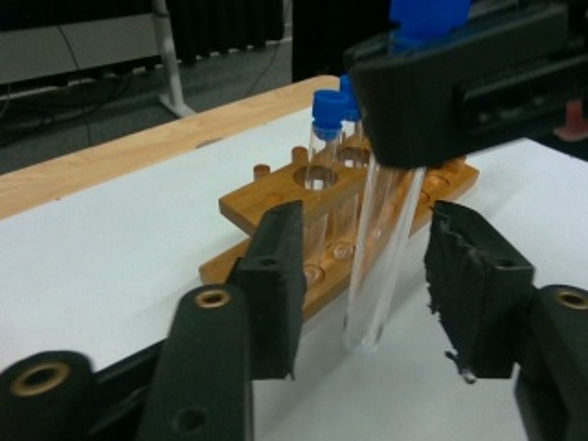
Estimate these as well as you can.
Could you tell me how far apart the spot at 136,401 and the spot at 41,168 really are?
[A] 0.18 m
[B] 0.39 m
B
Could you tell me how far apart the spot at 234,63 and the spot at 293,188 really are?
[A] 2.30 m
[B] 1.61 m
[C] 3.28 m
[D] 1.12 m
A
Could you tell me how far apart the spot at 81,241 and the spot at 8,168 really are?
[A] 1.45 m
[B] 0.96 m
A
Please report the distance between the lens and the spot at 293,188.
[A] 0.19 m
[B] 0.33 m
[C] 0.11 m
A
At what distance from the camera does the spot at 474,315 appear?
[A] 0.04 m
[B] 0.07 m
B
depth of the spot at 81,241
[A] 0.29 m
[B] 0.43 m
A
Please report the distance between the lens and the spot at 8,168.
[A] 1.46 m
[B] 0.94 m
A
Distance of the spot at 234,63 from the lens?
[A] 2.29 m
[B] 3.88 m
A
